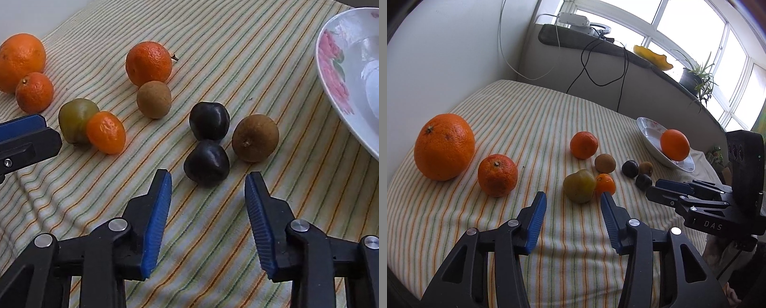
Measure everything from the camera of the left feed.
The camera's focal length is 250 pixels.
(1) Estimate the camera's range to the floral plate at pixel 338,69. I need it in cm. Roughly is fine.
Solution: 13 centimeters.
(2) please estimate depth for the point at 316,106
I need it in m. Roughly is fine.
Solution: 0.15 meters.
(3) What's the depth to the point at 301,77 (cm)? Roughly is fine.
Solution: 17 centimeters.
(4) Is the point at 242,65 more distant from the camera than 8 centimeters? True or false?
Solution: True.
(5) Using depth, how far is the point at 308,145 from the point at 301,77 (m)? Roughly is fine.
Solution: 0.06 meters.
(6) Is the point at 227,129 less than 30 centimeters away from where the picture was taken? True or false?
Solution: True.
